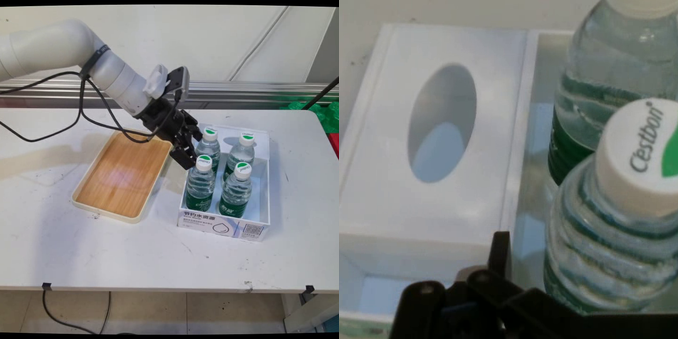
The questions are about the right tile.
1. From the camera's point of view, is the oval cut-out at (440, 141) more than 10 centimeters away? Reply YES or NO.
YES
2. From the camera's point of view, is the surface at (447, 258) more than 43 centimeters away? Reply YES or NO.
NO
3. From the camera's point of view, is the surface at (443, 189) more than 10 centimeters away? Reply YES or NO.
YES
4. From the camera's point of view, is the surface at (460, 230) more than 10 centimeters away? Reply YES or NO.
YES
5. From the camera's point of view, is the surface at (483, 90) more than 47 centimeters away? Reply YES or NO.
NO
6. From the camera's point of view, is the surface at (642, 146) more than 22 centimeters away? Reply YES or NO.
NO
